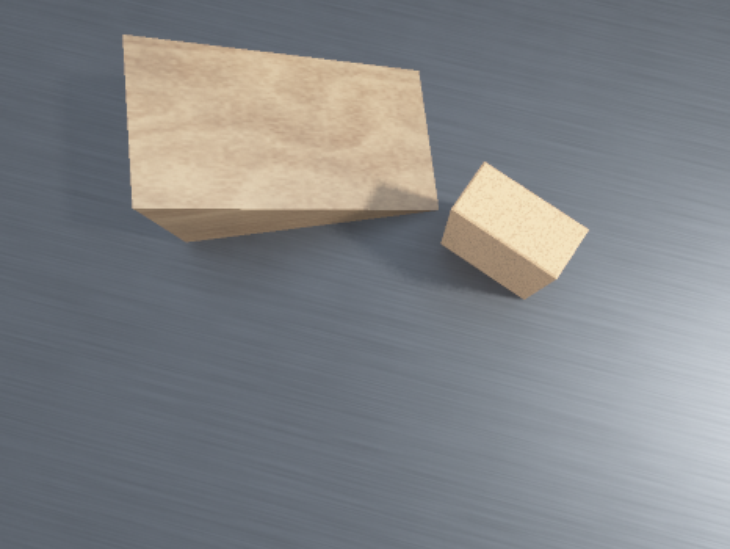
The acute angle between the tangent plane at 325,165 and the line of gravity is 62°.
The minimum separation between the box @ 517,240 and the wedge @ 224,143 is 0.010m.
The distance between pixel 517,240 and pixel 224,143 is 0.121m.
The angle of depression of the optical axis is 81°.
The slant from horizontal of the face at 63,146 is 0°.
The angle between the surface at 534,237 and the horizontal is 0°.
